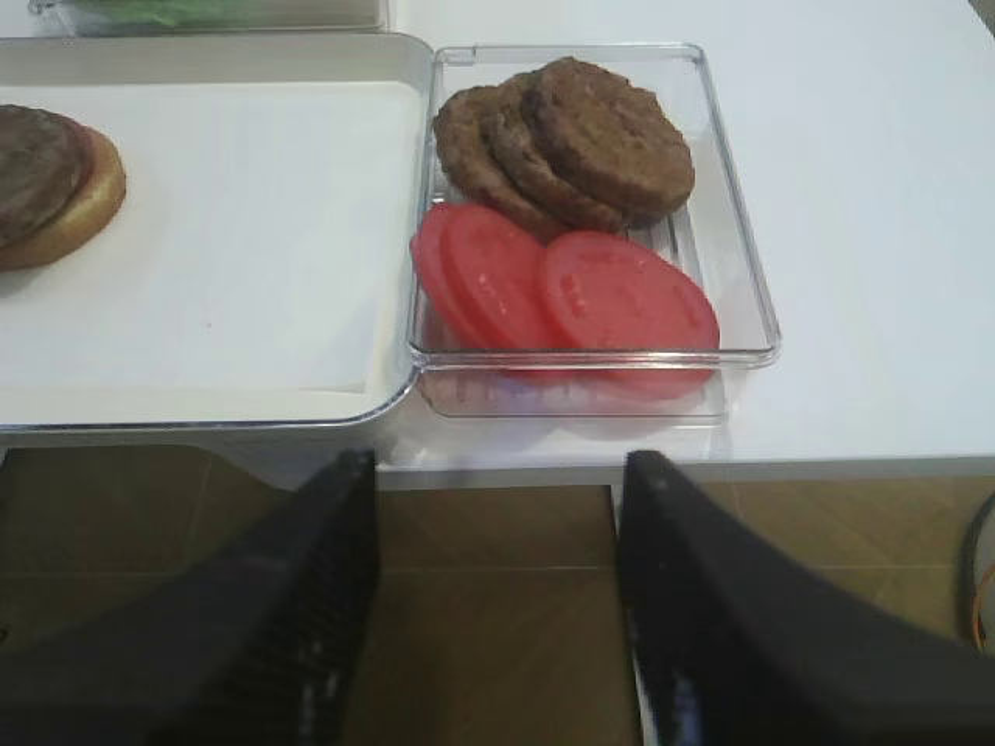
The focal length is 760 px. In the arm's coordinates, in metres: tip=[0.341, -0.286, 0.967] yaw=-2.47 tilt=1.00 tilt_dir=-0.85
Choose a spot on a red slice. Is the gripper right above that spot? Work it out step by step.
Red slice: at (426, 244)
Where the gripper would land: (529, 700)
Error right in the image ≈ -0.034 m
Error up in the image ≈ 0.146 m
Image right, in the arm's axes = (cos(yaw), sin(yaw)) = (cos(-2.47), sin(-2.47)) = (-0.783, -0.622)
Image up, in the arm's axes = (-sin(yaw), cos(yaw)) = (0.622, -0.783)
Move = error right · image right + error up · image up = -0.034 · (-0.783, -0.622) + 0.146 · (0.622, -0.783) = (0.117, -0.093) m
New position = tip + move = (0.341, -0.286) + (0.117, -0.093) = (0.458, -0.379) m
Distance to move = √(0.117² + (-0.093)²) = 0.149 m
Lined up (within 0.02 m)? 0.149 ≥ 0.02, so no
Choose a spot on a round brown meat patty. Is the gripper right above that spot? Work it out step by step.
Round brown meat patty: at (602, 131)
Where the gripper would land: (529, 700)
Error right in the image ≈ 0.039 m
Error up in the image ≈ 0.227 m
Image right, in the arm's axes = (cos(yaw), sin(yaw)) = (cos(-2.47), sin(-2.47)) = (-0.783, -0.622)
Image up, in the arm's axes = (-sin(yaw), cos(yaw)) = (0.622, -0.783)
Move = error right · image right + error up · image up = 0.039 · (-0.783, -0.622) + 0.227 · (0.622, -0.783) = (0.111, -0.202) m
New position = tip + move = (0.341, -0.286) + (0.111, -0.202) = (0.452, -0.488) m
Distance to move = √(0.111² + (-0.202)²) = 0.230 m
Lined up (within 0.02 m)? 0.230 ≥ 0.02, so no
